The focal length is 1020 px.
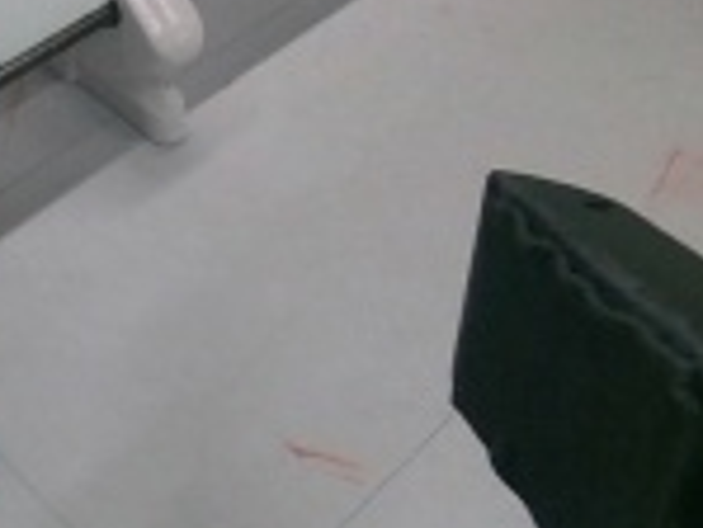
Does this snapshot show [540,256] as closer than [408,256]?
Yes

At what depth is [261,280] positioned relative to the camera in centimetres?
19.5

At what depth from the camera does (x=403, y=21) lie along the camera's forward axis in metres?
0.25

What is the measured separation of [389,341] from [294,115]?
0.06 m

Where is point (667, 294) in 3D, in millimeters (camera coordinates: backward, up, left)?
(-94, -3, -25)

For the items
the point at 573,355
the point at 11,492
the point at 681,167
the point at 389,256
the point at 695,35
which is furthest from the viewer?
the point at 695,35

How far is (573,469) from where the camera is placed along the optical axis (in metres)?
0.10

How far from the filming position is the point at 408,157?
223 mm

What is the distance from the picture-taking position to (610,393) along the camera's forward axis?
0.10 m

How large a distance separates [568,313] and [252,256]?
0.344 feet

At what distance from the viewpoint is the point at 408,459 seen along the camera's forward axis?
179 millimetres

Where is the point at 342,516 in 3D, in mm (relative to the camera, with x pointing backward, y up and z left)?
(-169, -41, 2)

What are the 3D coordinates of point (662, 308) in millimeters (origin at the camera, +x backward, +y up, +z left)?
(-92, -4, -24)

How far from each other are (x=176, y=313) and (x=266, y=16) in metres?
0.09

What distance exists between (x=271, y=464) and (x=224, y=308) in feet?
0.11

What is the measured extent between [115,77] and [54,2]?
0.03 m

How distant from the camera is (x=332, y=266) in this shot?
0.659 ft

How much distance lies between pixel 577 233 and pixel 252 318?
0.10 meters

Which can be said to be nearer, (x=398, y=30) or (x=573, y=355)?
(x=573, y=355)

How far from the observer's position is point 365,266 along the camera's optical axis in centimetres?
20.3

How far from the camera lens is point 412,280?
20.3 cm

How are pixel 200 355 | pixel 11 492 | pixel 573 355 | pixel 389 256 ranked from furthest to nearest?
pixel 389 256 > pixel 200 355 > pixel 11 492 > pixel 573 355

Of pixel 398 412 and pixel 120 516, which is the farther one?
pixel 398 412
